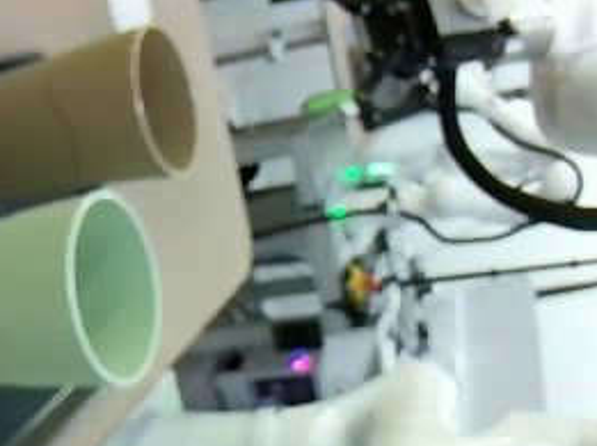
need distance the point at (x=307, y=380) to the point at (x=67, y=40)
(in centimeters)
256.3 cm.

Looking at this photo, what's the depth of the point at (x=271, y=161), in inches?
107.9 in.

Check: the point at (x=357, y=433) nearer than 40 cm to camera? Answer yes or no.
No.

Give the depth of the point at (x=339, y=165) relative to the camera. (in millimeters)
2730 mm.

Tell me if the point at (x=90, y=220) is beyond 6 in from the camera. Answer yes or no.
Yes.

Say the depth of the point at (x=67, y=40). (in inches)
26.6 in.

